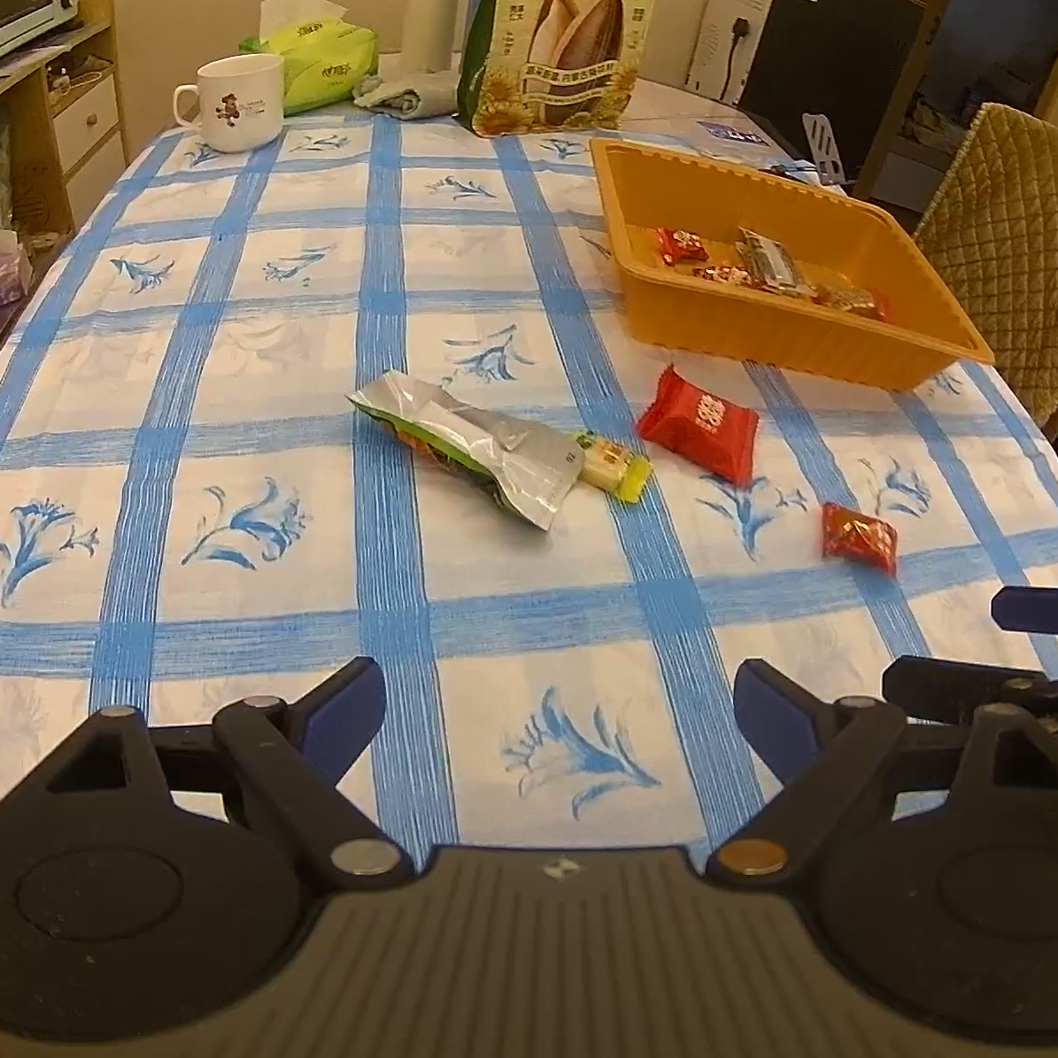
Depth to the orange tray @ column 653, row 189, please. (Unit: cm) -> 47.9 cm from the camera.
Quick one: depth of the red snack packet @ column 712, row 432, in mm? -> About 330 mm from the camera.
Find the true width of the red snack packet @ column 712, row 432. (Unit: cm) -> I'd estimate 3.6 cm.
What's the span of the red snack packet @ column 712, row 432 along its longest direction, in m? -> Around 0.059 m, longest side.
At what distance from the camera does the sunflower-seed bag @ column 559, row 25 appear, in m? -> Close to 0.512 m.
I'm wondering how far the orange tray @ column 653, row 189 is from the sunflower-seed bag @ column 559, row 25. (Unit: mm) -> Just about 225 mm.
